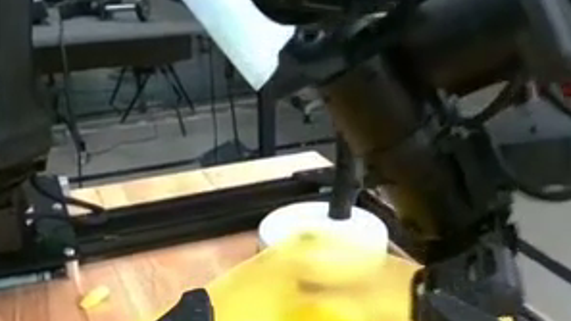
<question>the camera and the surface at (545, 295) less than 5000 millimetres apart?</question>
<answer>yep</answer>
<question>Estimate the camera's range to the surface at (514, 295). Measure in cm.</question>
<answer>30.8 centimetres</answer>
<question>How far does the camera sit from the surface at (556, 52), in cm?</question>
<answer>28.2 centimetres</answer>
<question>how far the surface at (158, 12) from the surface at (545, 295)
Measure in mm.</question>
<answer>1591 millimetres</answer>
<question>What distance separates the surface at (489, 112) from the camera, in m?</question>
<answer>0.333 metres</answer>
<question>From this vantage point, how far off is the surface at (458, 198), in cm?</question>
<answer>34.7 centimetres</answer>
